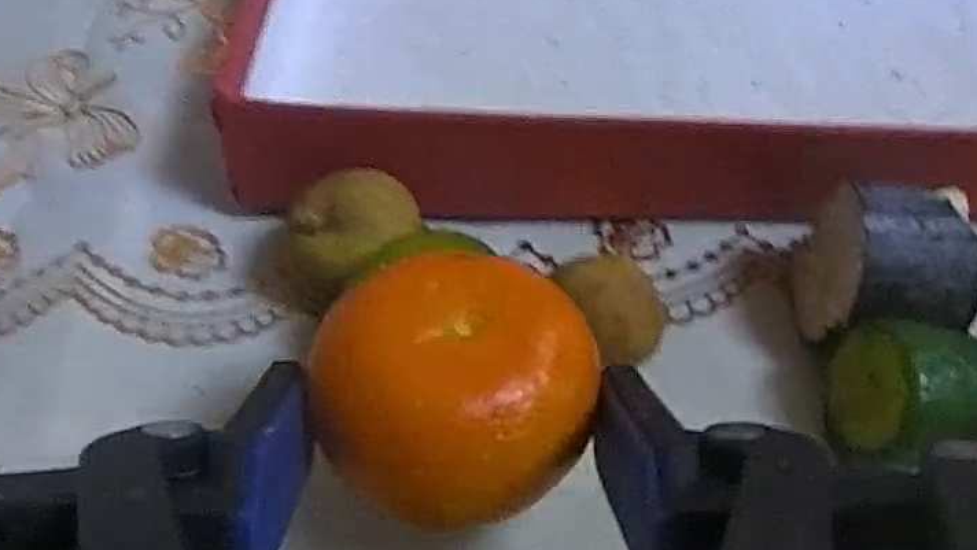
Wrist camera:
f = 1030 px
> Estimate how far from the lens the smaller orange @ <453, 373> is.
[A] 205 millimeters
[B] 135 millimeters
B
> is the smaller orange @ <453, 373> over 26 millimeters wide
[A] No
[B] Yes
B
